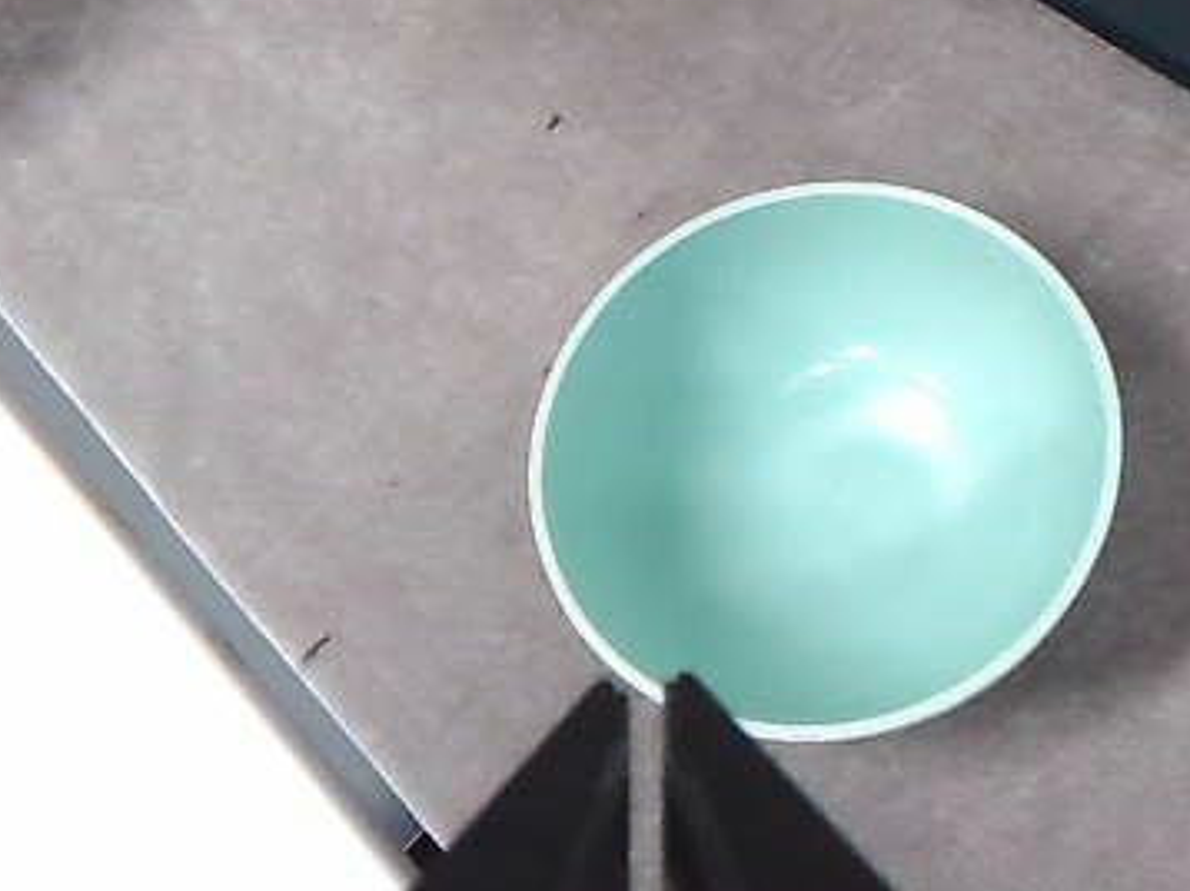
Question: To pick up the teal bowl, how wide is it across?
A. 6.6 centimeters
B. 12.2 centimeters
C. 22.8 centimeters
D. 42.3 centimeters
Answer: B

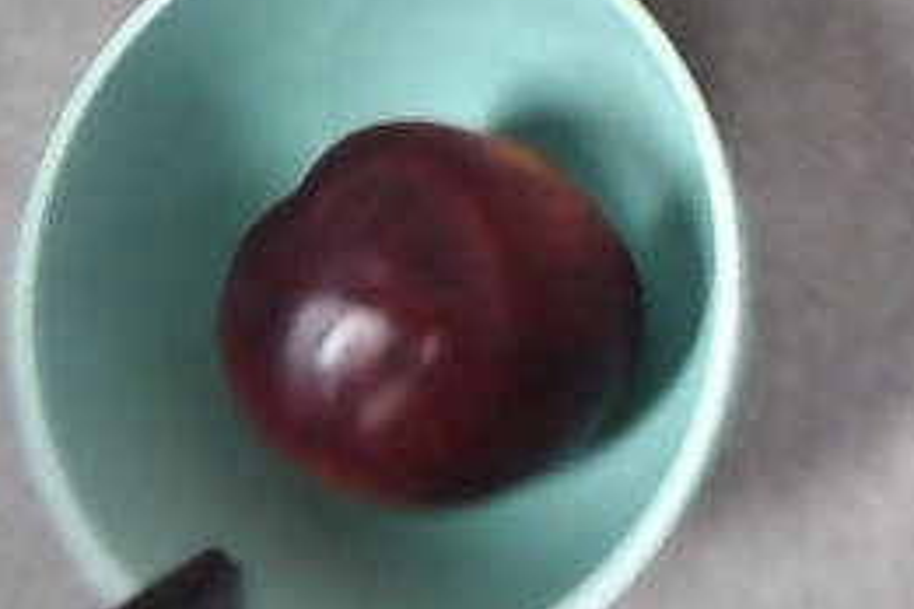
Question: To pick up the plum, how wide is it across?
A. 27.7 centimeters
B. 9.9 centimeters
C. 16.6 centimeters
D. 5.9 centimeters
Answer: D

